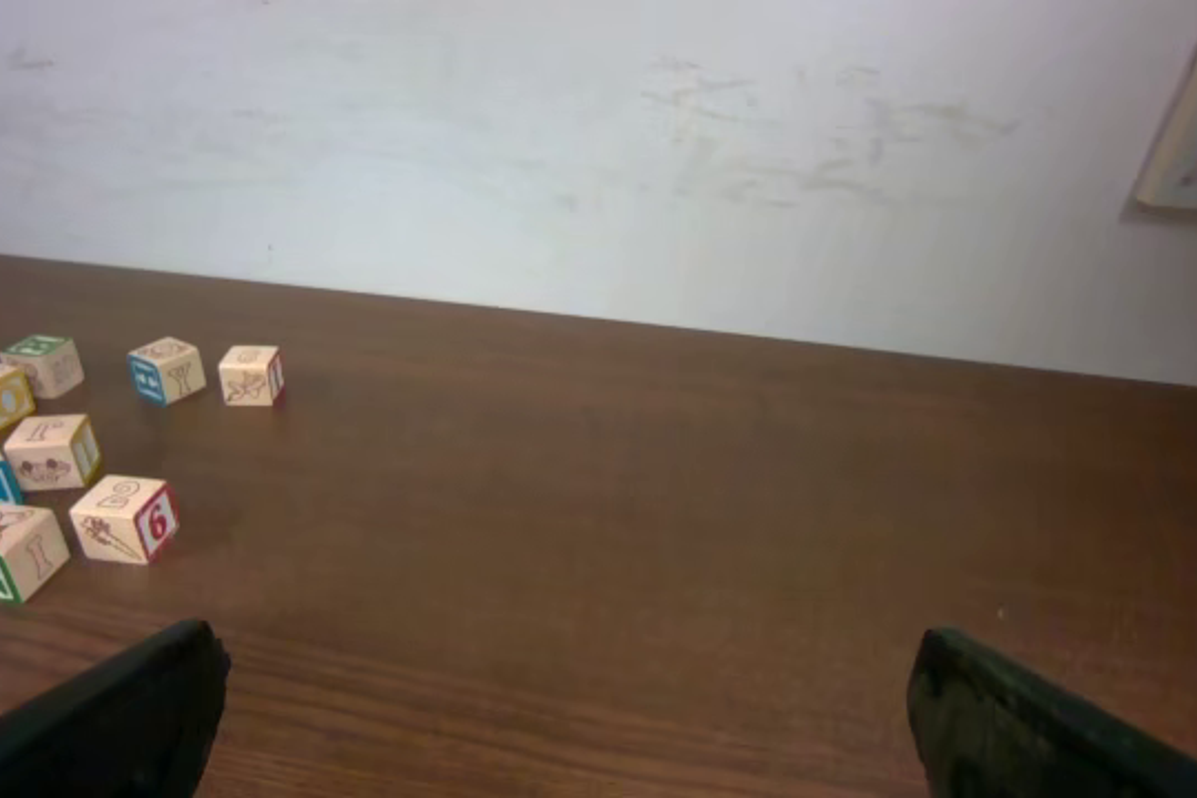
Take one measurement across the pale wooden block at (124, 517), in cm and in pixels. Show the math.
Real span ≈ 4.0 cm
Edges: (124, 477), (124, 561)
Span in the image = 561 - 477 = 84 px
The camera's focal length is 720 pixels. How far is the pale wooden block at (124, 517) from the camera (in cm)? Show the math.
Distance = focal length × real span / span in the image = 720 × 4.0 / 84 = 34.3 cm
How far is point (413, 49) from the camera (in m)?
0.548
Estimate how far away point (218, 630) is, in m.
0.308
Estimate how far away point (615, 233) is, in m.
0.591
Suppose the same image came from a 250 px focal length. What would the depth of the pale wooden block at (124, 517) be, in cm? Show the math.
Distance = focal length × real span / span in the image = 250 × 4.0 / 84 = 11.9 cm
